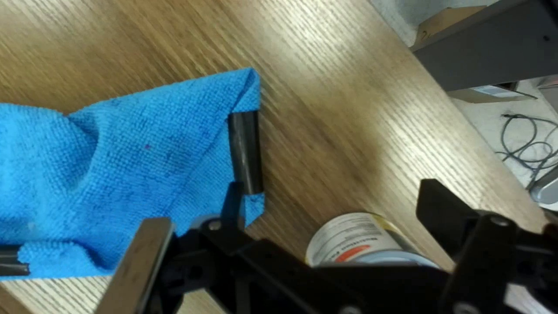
distance from camera to the point at (313, 228)?
0.197 metres

i need the depth for the point at (417, 28)
0.882 metres

Work out how far the point at (335, 29) is from the camera's viewpoint.
0.183 metres

Checking: how far is the point at (252, 268) from my camera right now?
0.086 metres

Depth reading at the point at (56, 32)?
0.185 metres

What's the range from the camera to the point at (512, 46)?
0.335 metres

